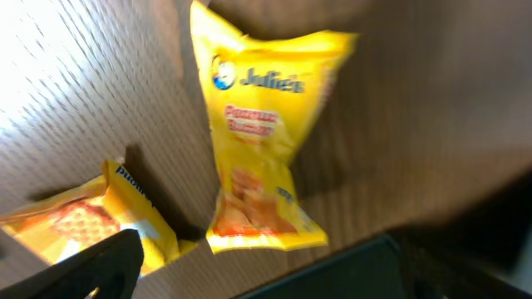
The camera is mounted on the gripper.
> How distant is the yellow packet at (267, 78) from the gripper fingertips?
Around 6.2 centimeters to the yellow packet at (267, 78).
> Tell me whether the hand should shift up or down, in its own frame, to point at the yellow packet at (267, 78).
You'd move up.
